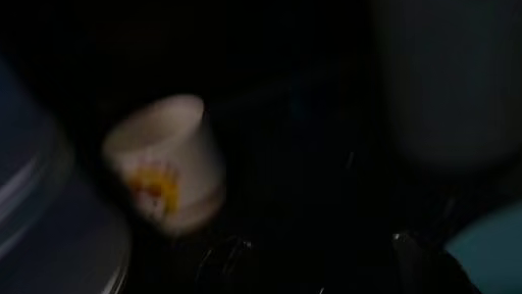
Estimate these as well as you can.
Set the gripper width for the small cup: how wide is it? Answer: The small cup: about 0.073 m.
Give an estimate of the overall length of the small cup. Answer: Looks like 0.108 m.
